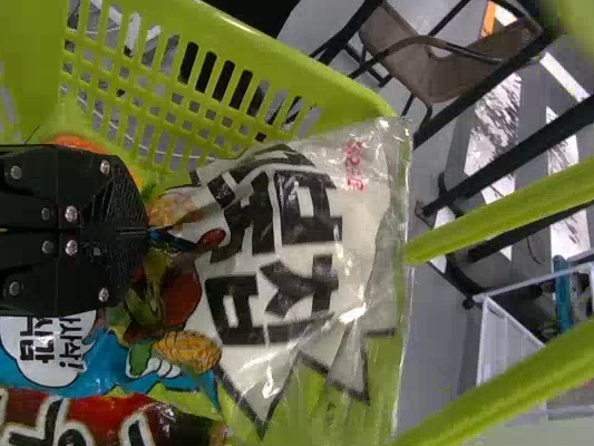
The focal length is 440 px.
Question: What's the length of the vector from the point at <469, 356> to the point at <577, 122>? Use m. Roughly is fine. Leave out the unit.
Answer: 0.9

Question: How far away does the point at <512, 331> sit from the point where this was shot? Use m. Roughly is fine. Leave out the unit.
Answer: 1.8

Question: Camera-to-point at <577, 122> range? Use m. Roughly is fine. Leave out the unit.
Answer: 1.5

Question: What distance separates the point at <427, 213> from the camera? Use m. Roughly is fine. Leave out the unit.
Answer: 1.9

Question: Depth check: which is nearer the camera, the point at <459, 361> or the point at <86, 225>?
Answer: point at <86, 225>

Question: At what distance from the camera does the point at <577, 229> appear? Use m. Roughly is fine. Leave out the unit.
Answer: 2.8

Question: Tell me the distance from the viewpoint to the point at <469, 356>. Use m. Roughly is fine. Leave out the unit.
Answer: 1.6

